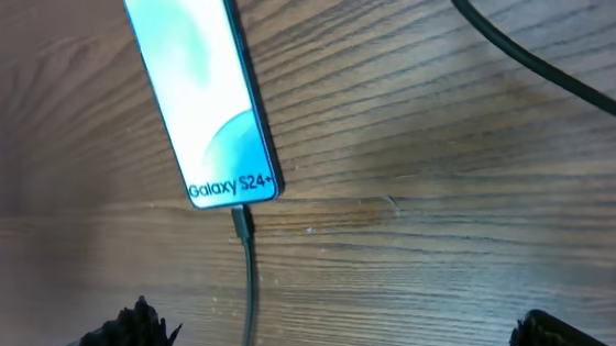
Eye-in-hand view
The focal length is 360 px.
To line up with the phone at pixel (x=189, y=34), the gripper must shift left.
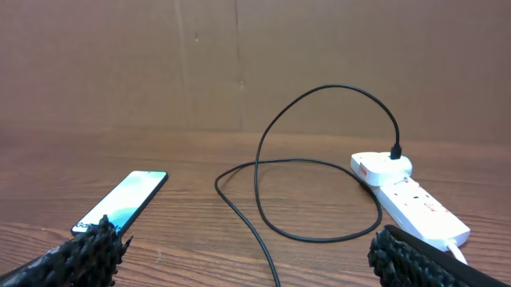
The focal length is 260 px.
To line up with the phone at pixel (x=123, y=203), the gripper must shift left.
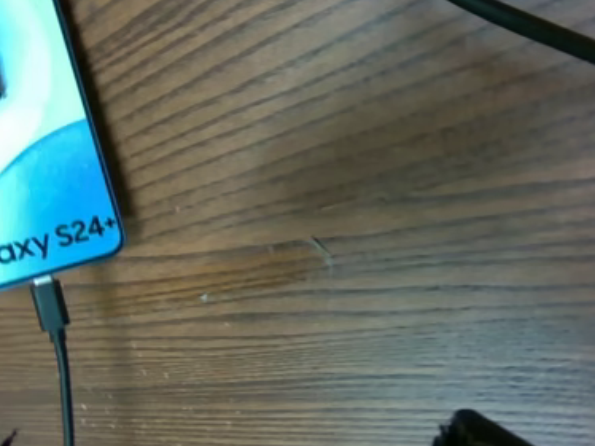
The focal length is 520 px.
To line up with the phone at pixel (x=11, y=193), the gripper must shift left.
